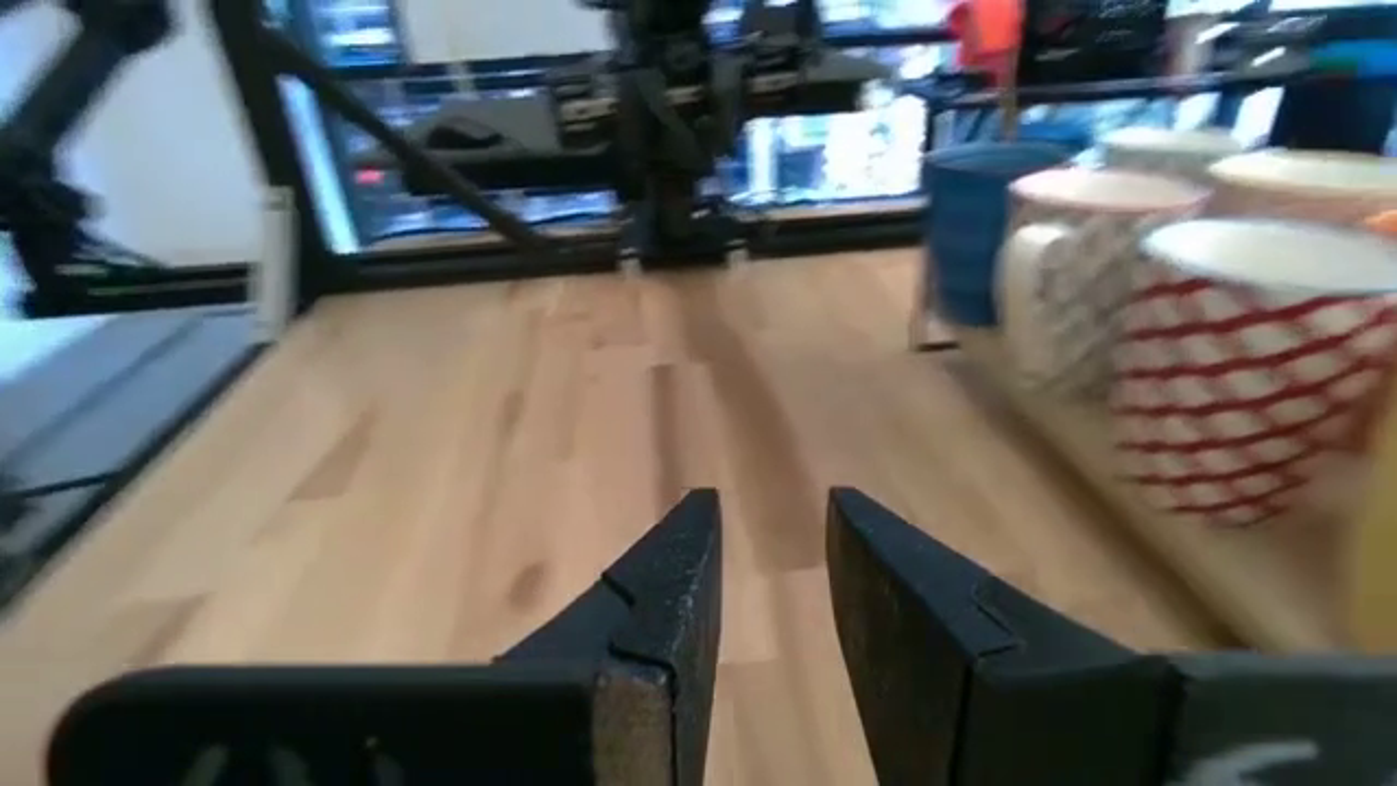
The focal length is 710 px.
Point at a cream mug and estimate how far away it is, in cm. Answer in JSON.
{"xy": [1083, 208], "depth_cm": 32.5}
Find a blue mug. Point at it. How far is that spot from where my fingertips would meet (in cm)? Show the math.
Where the fingertips would meet: pixel (780, 515), depth ≈ 10.9 cm
Blue mug: pixel (968, 171), depth ≈ 40.9 cm
Ahead = object depth - fingertip depth = 40.9 - 10.9 = 30.0 cm
Right of the fingertips ≈ 13.8 cm
Down from the fingertips ≈ -14.8 cm
Total distance = sqrt(ahead^2 + right^2 + down^2) = sqrt(30.0^2 + 13.8^2 + (-14.8)^2) = 36.2 cm
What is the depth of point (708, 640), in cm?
8.1
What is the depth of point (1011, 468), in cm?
40.1
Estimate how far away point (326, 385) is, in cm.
53.1
